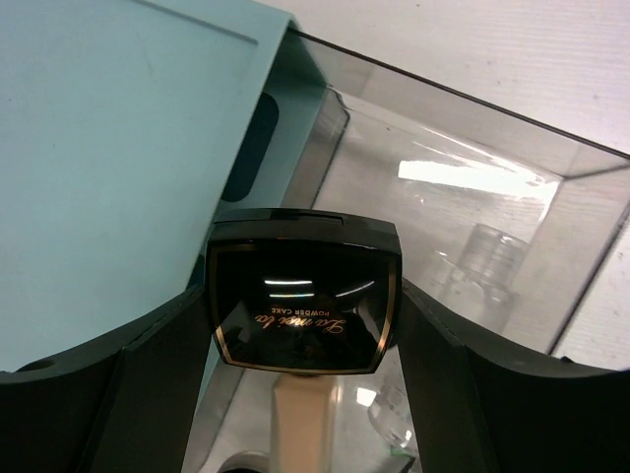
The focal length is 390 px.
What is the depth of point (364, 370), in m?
0.13
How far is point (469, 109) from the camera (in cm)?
16.5
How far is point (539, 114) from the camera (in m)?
0.28
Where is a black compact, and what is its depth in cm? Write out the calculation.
Location: (299, 306)
Endpoints: (205, 289), (400, 294)
Size in the image = √((400 - 205)² + (294 - 289)²) = 195 px
Actual size ≈ 6.3 cm
Depth = focal length · actual size / size in the image = 390 · 6.3 / 195 = 12.6 cm
